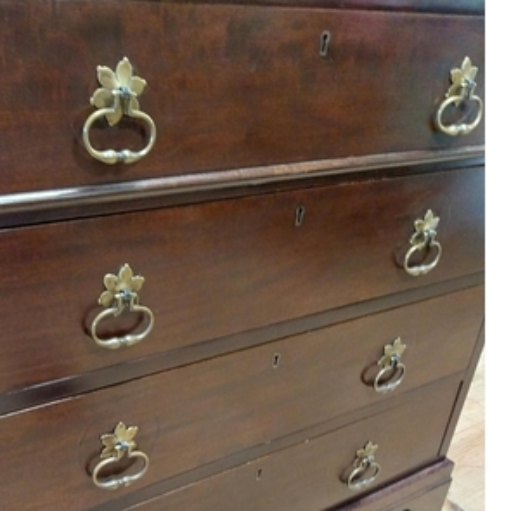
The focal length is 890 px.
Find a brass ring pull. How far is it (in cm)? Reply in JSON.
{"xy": [118, 108], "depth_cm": 95.8}
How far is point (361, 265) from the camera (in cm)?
132.9
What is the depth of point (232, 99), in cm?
104.9
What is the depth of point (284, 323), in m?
1.304
